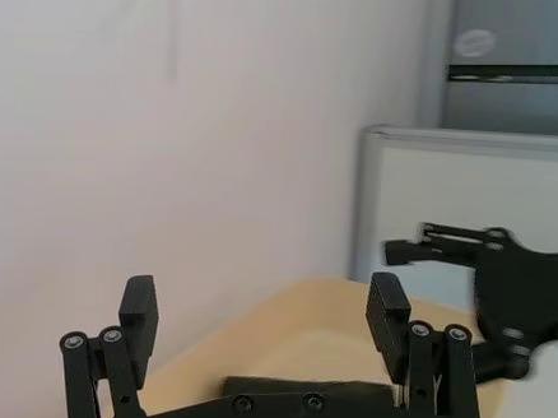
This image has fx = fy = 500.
* **the spot at pixel (128, 214) depth from viewpoint:** 0.46 meters
* **the spot at pixel (27, 263) depth from viewpoint:** 0.38 meters
* **the spot at pixel (241, 403) depth from viewpoint:** 0.11 meters
* **the spot at pixel (348, 124) depth from viewpoint:** 0.80 meters
* **the spot at pixel (73, 79) depth from viewpoint:** 0.37 meters
* **the spot at pixel (52, 250) depth from viewpoint:** 0.40 meters
